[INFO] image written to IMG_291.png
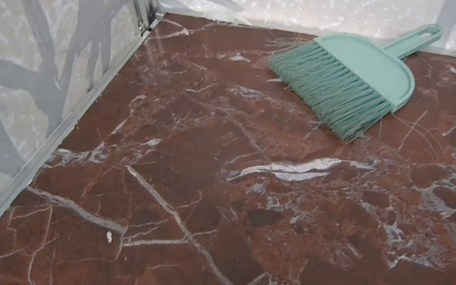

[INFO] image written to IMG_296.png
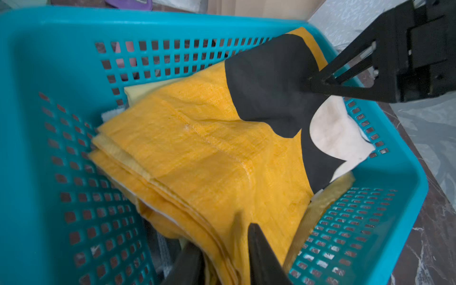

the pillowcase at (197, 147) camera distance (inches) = 4.8
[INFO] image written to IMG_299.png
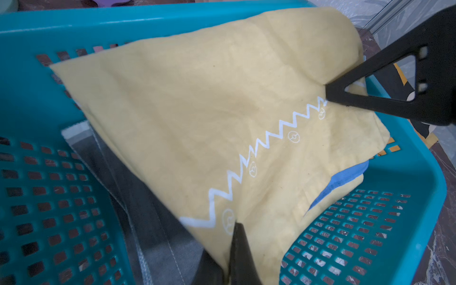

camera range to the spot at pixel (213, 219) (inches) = 3.1
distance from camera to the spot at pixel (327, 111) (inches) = 6.7
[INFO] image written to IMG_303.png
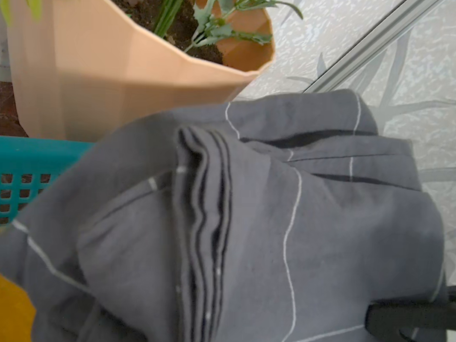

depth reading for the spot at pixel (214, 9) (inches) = 10.3
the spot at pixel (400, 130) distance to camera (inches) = 25.0
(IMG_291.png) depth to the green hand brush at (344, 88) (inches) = 13.0
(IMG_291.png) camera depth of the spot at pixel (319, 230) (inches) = 10.1
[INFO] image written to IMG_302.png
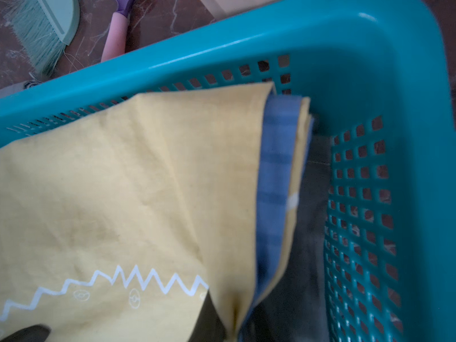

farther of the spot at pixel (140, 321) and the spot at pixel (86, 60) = spot at pixel (86, 60)
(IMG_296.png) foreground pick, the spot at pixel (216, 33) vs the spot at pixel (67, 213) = spot at pixel (67, 213)
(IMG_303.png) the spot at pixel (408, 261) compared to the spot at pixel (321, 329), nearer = spot at pixel (321, 329)
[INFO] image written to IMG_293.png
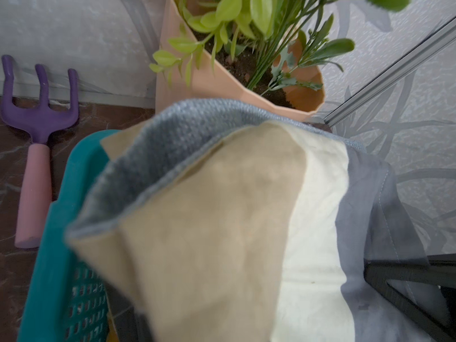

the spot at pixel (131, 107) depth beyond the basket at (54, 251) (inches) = 7.3
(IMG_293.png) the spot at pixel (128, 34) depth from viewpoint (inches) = 10.0
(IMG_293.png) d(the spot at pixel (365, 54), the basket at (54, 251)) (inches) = 25.0
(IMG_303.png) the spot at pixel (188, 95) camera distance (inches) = 7.3
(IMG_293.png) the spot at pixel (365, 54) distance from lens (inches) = 18.1
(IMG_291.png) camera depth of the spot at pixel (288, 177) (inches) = 11.2
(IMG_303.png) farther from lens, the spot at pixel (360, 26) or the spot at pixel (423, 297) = spot at pixel (360, 26)
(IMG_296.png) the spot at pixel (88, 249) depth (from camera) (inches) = 3.7
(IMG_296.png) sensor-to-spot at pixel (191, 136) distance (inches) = 5.0
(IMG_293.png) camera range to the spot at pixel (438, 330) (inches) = 6.0
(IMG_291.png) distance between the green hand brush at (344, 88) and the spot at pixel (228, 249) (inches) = 7.3
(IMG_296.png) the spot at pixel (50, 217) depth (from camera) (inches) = 3.1
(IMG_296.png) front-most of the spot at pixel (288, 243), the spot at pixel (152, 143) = spot at pixel (152, 143)
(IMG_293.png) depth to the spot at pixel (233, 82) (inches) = 5.9
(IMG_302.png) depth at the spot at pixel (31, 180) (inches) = 5.5
